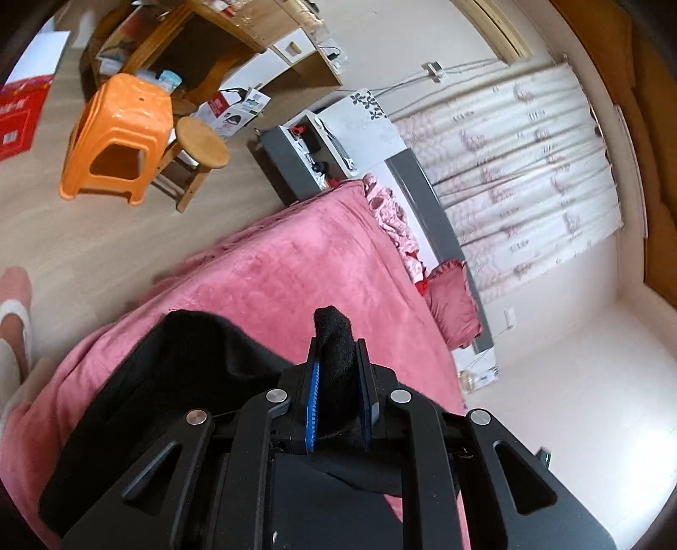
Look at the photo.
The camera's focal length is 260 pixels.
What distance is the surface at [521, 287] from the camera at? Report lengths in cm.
186.0 cm

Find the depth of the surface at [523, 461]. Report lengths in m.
0.042 m

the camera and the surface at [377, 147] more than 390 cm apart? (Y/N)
N

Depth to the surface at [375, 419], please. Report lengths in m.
0.069 m

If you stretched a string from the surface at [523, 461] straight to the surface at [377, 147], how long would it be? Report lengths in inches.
71.9 in

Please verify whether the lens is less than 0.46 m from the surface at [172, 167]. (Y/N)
N

